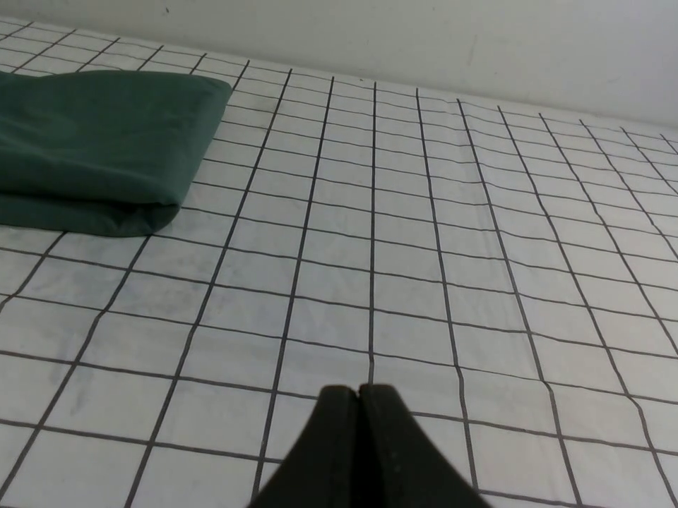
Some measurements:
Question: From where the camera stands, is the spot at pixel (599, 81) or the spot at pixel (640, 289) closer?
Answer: Out of the spot at pixel (599, 81) and the spot at pixel (640, 289), closest to the camera is the spot at pixel (640, 289).

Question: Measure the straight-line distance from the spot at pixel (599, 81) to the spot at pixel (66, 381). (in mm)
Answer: The spot at pixel (599, 81) and the spot at pixel (66, 381) are 660 mm apart.

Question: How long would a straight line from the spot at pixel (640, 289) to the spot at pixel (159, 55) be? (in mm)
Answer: distance from the spot at pixel (640, 289) to the spot at pixel (159, 55) is roughly 510 mm

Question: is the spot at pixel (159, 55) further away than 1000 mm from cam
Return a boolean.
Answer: false

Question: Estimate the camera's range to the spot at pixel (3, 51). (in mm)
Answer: The spot at pixel (3, 51) sits 608 mm from the camera.

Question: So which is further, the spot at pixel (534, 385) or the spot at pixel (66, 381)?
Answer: Between the spot at pixel (534, 385) and the spot at pixel (66, 381), the greater distance from the camera belongs to the spot at pixel (534, 385).

